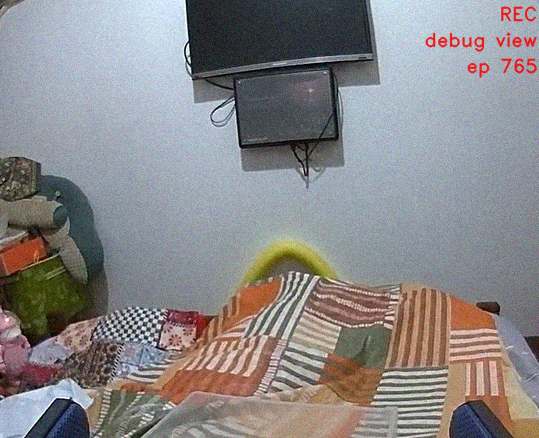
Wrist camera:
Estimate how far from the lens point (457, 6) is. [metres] Around 1.49 m
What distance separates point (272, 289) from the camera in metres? Around 1.03 m
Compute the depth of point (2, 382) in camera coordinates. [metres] Around 0.98 m
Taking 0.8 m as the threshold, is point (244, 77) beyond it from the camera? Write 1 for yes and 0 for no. 1
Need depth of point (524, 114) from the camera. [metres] Around 1.51 m
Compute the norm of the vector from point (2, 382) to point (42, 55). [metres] Around 1.61 m
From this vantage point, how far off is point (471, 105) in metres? Around 1.55 m
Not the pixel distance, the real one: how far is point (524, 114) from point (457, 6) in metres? Around 0.51 m
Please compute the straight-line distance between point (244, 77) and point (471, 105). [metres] Around 0.91 m
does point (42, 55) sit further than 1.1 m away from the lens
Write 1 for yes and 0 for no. 1
